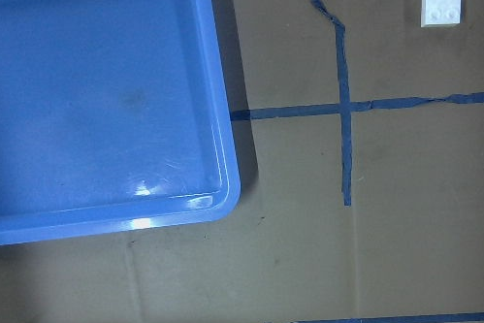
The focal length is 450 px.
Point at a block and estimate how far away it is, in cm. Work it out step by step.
Position in the image: (441, 1)
Edge pixels: (422, 6), (460, 6)
Size in the image = 460 - 422 = 38 px
True size: about 3.4 cm
Distance from the camera = focal length * true size / size in the image = 450 * 3.4 / 38 = 40.3 cm
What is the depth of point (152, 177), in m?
0.48
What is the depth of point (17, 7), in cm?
43.9
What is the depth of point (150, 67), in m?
0.45
